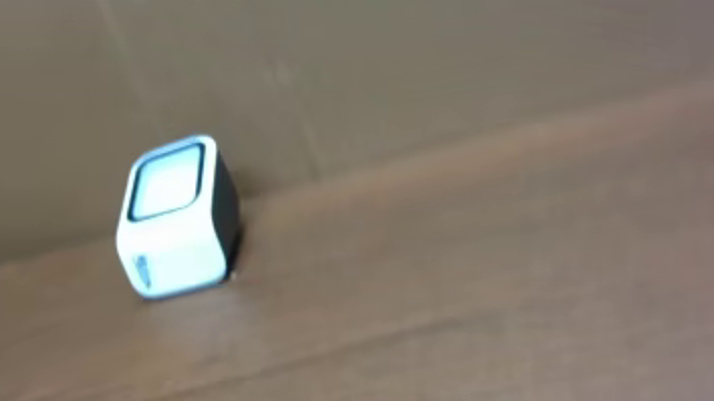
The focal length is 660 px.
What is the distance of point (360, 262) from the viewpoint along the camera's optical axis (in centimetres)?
48.9

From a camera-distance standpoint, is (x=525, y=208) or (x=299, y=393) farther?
(x=525, y=208)

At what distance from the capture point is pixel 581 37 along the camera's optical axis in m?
0.567

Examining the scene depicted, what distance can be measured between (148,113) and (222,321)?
26.9cm

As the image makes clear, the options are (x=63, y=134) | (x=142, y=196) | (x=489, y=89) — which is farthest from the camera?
(x=63, y=134)

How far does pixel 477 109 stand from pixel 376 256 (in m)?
0.190

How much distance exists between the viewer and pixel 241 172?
0.662 metres

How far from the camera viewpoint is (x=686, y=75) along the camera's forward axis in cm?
57.4

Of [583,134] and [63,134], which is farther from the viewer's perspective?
[63,134]

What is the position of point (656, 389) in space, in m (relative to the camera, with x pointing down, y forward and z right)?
(0.086, 0.314, 0.133)

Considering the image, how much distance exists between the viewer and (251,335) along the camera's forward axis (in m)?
0.447

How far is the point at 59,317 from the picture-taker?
0.565 meters

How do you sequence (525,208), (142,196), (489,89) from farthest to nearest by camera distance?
(489,89) → (142,196) → (525,208)

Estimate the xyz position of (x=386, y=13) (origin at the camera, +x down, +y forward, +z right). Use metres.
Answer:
(-0.159, 0.572, 0.022)

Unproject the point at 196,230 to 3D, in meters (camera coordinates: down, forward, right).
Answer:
(0.024, 0.507, -0.128)

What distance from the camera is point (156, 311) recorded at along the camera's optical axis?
20.47 inches

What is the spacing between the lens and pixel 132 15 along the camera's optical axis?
59.4 centimetres

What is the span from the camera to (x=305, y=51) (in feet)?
1.951

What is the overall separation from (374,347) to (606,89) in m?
0.324

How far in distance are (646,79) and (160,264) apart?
425 millimetres

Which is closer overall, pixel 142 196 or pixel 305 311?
pixel 305 311

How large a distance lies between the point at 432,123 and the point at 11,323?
0.442 m

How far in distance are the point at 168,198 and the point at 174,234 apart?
4.1cm
